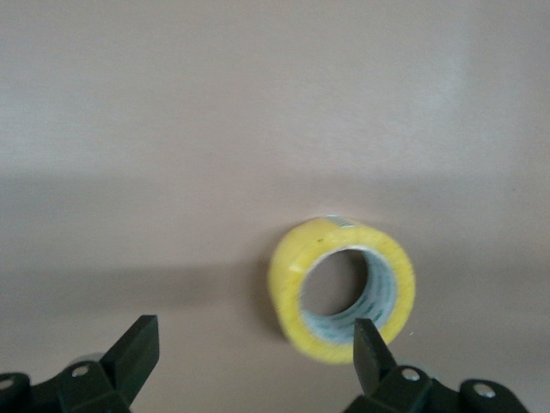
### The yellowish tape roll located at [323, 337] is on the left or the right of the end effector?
right

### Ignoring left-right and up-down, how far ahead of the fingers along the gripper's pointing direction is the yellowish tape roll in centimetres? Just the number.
8.5

